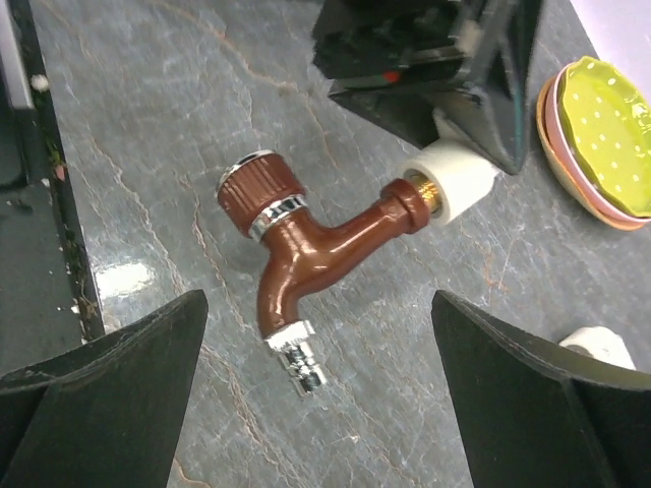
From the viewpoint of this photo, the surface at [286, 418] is 243 mm away.
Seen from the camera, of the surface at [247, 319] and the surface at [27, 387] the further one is the surface at [247, 319].
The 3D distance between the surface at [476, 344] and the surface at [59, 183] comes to 238 mm.
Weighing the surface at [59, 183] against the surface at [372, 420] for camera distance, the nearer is the surface at [59, 183].
